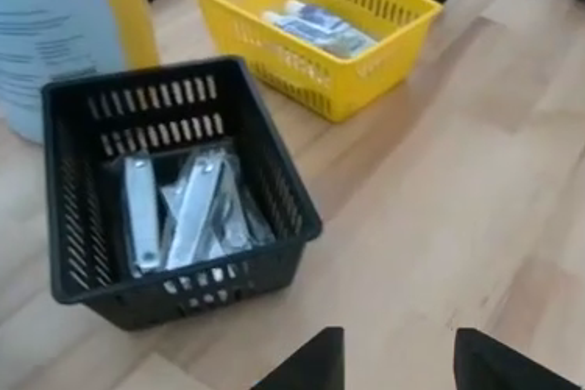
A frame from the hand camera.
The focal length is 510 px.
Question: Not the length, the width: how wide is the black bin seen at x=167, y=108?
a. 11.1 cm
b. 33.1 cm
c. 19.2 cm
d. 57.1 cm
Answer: a.

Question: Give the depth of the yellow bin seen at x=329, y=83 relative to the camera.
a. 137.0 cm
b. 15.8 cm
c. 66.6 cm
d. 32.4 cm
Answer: d.

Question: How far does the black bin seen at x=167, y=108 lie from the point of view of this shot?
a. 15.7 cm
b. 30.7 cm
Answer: b.

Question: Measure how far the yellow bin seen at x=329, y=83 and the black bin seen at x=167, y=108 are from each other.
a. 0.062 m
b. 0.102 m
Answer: b.

